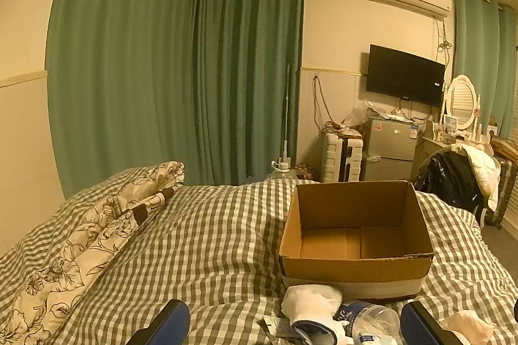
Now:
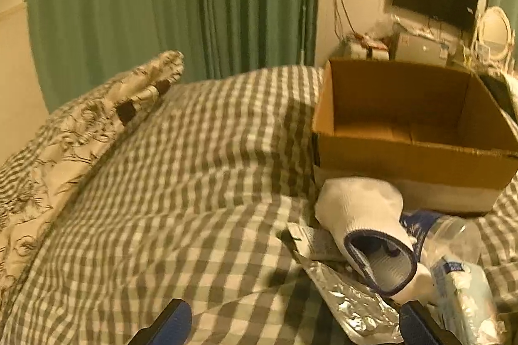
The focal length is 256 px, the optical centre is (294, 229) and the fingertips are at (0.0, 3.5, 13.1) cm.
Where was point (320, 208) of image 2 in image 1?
[283, 305]
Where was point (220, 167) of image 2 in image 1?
[218, 272]
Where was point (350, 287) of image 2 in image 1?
out of view
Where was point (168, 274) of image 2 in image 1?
[190, 344]
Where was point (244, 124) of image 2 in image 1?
[234, 239]
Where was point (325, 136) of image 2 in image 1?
[287, 258]
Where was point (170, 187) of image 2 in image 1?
[181, 284]
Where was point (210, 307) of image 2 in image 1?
out of view
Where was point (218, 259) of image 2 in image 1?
[223, 336]
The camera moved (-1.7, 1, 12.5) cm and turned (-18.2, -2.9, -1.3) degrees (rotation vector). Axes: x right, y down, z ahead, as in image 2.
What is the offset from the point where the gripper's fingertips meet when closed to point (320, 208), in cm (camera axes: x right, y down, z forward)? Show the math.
Same point in image 1: (283, 305)
Lens distortion: small
Without the rotation = (283, 305) rotated by (18.2, 2.9, 1.3) degrees = (296, 221)
Disparity in x = 296 - 320 = -24 px
Pixels from centre = 296 - 294 = 2 px
Depth = (focal length × move right - pixels from centre × move ahead) / disparity = (256 × (-1.7) - 2 × 12.5) / (-24) = (-435.2 - 25) / (-24) = -460.2 / (-24) = 19.2 cm
Right of the camera = (x - centre x) × depth / focal length = (320 - 294) × 19.2 / 256 = 1.9 cm
Down from the camera = (y - centre y) × depth / focal length = (208 - 229) × 19.2 / 256 = -1.6 cm
Offset = (right, down, depth) - fingertips = (1.9, -1.6, 19.2) - (0.0, 3.5, 13.1) = (1.9, -5.1, 6.1) cm
Is that point where the fingertips would close? no
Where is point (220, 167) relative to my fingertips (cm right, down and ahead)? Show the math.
Same point in image 1: (218, 272)
Lens distortion: too large to triangulate
Depth by eye ≈ 28.1 cm
Right of the camera ≈ -8.5 cm
Down from the camera ≈ -7.1 cm
Offset = (right, down, depth) - fingertips = (-8.5, -7.1, 28.1) - (0.0, 3.5, 13.1) = (-8.5, -10.6, 15.0) cm
Is that point where the fingertips would close? no
